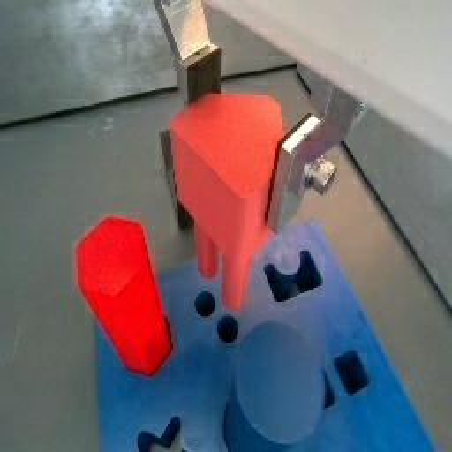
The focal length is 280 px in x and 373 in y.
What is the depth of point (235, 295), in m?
0.189
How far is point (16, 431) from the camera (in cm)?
24.0
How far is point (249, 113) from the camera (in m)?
0.142
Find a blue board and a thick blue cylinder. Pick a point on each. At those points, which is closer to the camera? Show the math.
Blue board: pixel (366, 406), depth ≈ 21.1 cm
Thick blue cylinder: pixel (276, 401), depth ≈ 11.9 cm
Compare the depths: 11.9 < 21.1
Closer: thick blue cylinder
